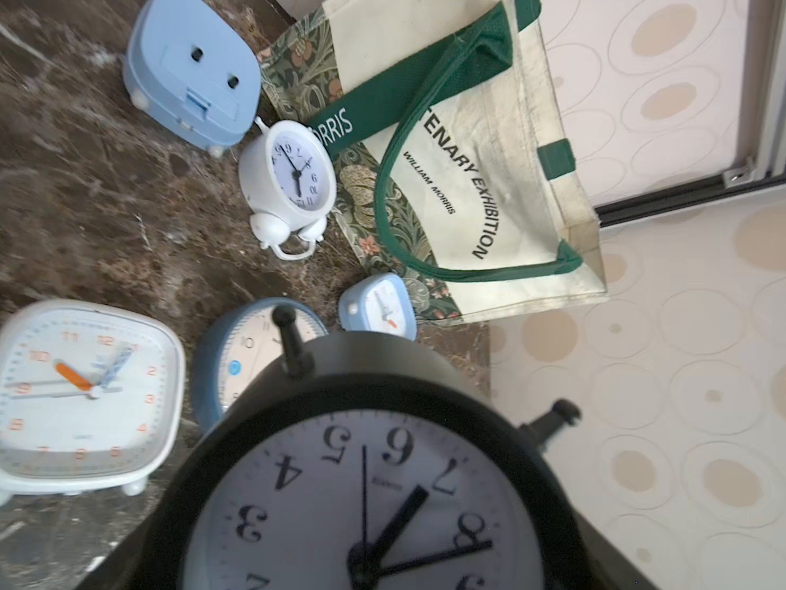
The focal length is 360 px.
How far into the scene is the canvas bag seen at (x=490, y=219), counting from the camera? Around 13 in.
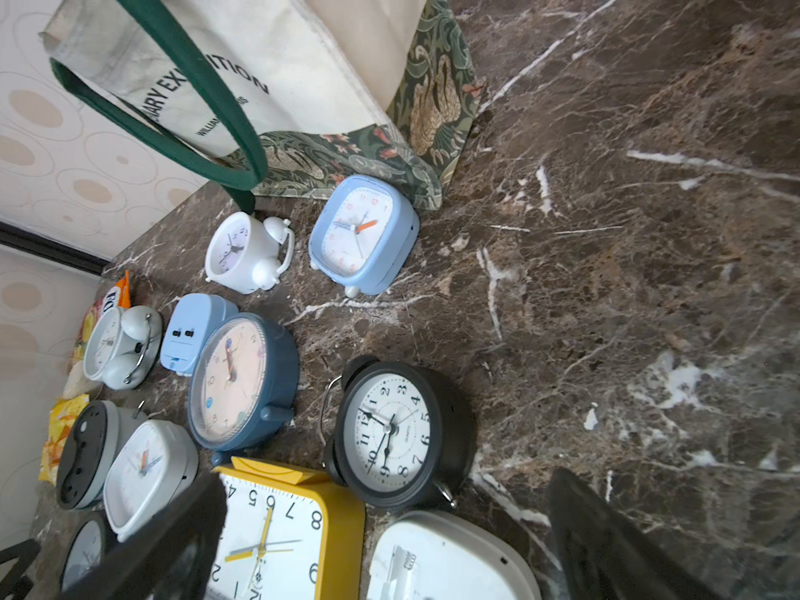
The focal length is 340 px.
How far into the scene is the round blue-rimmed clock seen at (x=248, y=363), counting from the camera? Around 13 in.
